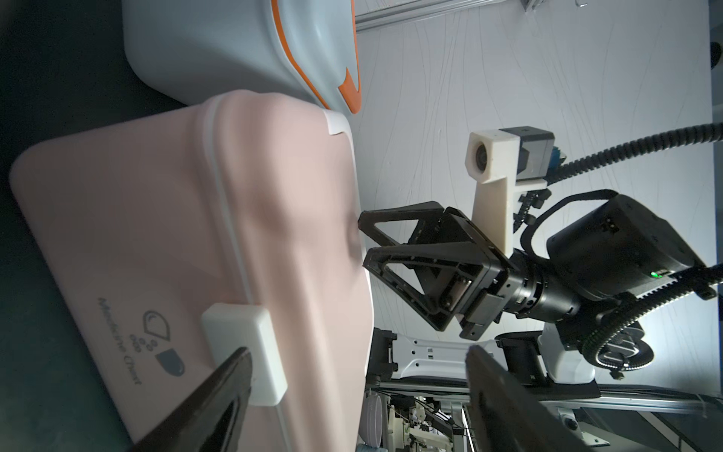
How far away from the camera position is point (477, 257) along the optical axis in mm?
186

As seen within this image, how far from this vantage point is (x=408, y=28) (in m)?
0.727

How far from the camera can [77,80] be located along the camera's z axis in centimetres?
15.6

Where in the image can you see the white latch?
(243,340)

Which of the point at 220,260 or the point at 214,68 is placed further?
the point at 214,68

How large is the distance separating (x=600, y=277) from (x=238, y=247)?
25.3 cm

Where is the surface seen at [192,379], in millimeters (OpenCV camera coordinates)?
(-93, 84, 142)

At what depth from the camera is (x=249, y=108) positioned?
0.354 ft

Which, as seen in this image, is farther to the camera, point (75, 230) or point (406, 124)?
point (406, 124)

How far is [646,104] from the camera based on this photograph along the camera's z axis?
2.037 ft

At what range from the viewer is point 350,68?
229mm

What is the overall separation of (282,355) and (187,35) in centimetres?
19.8

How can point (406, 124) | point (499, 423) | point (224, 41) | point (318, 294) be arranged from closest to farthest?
point (499, 423)
point (318, 294)
point (224, 41)
point (406, 124)

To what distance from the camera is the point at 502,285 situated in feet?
0.603

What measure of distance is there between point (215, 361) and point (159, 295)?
0.140 feet

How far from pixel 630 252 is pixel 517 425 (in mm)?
189

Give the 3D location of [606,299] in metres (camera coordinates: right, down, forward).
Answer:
(0.196, 0.058, 0.199)

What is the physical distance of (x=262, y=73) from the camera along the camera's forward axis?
18.5 centimetres
